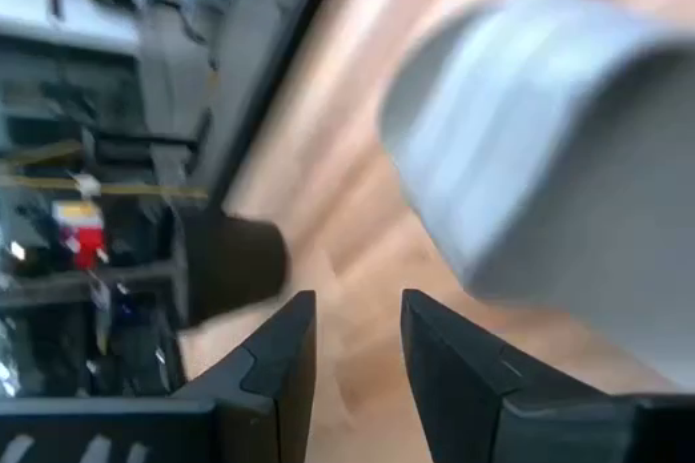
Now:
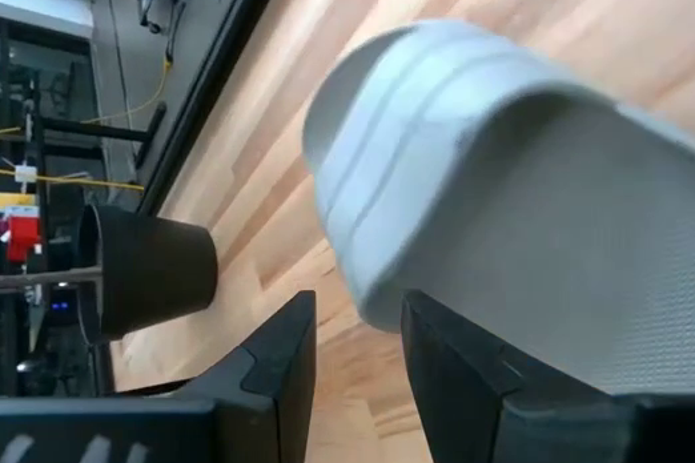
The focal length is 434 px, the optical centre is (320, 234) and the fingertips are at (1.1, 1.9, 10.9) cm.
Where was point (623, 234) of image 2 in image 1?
out of view
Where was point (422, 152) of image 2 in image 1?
[526, 121]
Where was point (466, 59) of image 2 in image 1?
[564, 22]
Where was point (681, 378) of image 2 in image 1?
out of view
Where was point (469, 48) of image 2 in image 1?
[565, 12]
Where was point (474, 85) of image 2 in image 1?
[579, 47]
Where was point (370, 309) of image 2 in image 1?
[477, 288]
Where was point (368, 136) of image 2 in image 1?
[459, 110]
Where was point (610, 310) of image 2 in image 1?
out of view
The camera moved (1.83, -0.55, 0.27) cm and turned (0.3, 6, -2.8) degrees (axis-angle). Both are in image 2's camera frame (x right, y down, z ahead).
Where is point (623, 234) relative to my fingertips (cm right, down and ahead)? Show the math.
Same point in image 1: out of view, so can't triangulate
Estimated depth ≈ 13.0 cm
Right of the camera = (x - centre x) × depth / focal length = (623 - 320) × 13.0 / 434 = 9.1 cm
Down from the camera = (y - centre y) × depth / focal length = (234 - 234) × 13.0 / 434 = 0.0 cm
From the fingertips = (right, down, depth) - fingertips = (9.1, 0.0, 13.0) - (1.1, 1.9, 10.9) = (8.0, -1.9, 2.1) cm
Between the fingers? no
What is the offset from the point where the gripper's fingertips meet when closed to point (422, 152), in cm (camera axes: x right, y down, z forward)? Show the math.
Same point in image 1: (526, 121)
Lens distortion: small
Corrected for the turn = (526, 121) rotated by (-0.3, -6, 2.8) degrees = (477, 137)
Disparity in x = 477 - 422 = 55 px
Pixels from centre = 477 - 320 = 157 px
Depth = (focal length × move right - pixels from centre × move ahead) / disparity = (434 × 1.83 - 157 × 0.27) / 55 = (794.22 - 42.39) / 55 = 751.83 / 55 = 13.7 cm
Right of the camera = (x - centre x) × depth / focal length = (422 - 320) × 13.7 / 434 = 3.2 cm
Down from the camera = (y - centre y) × depth / focal length = (152 - 234) × 13.7 / 434 = -2.6 cm
From the fingertips = (right, down, depth) - fingertips = (3.2, -2.6, 13.7) - (1.1, 1.9, 10.9) = (2.1, -4.5, 2.8) cm
Between the fingers? no
